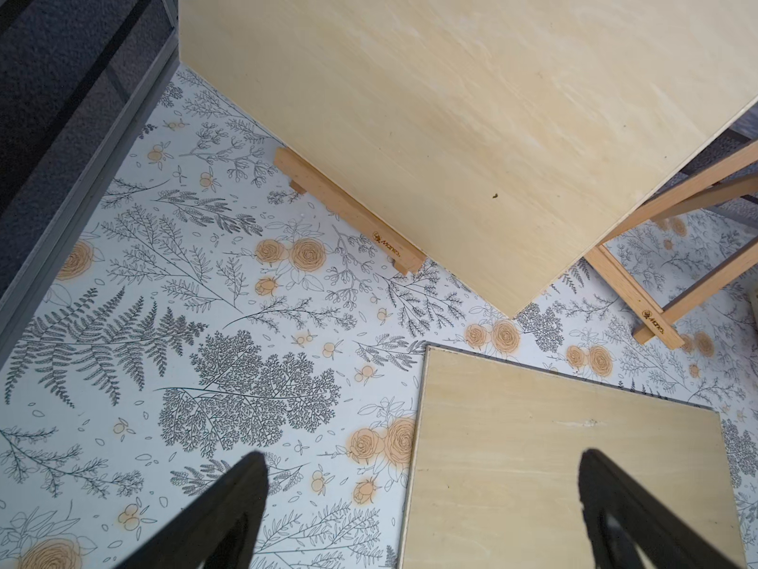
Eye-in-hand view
How far in front of the end effector tip, along its axis, is the board @ [508, 425]? Answer: 19.8 cm.
Is the gripper currently to the right of the board @ [508, 425], so that it must move left? (Y/N) Answer: N.
